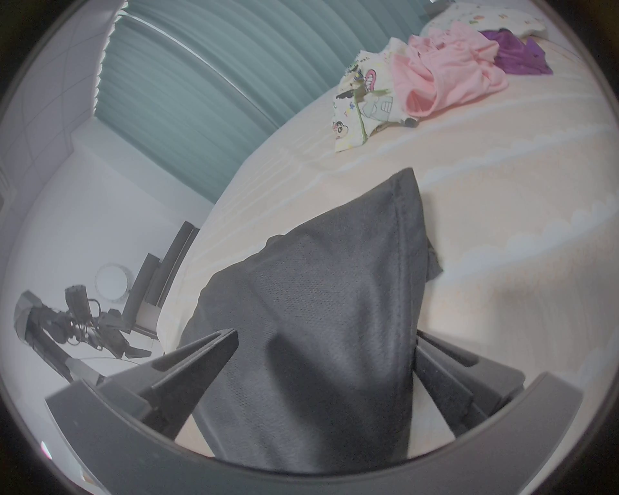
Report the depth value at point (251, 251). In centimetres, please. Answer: It's about 25.0 cm away.
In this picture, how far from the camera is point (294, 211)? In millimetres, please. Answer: Point (294, 211) sits about 223 mm away.
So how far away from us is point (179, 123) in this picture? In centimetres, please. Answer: It's roughly 125.1 cm from the lens.
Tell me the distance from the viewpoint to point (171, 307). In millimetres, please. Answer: It's about 513 mm away.
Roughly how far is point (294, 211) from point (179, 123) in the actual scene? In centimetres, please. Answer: About 215.4 cm apart.
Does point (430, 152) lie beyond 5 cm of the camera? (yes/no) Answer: Yes
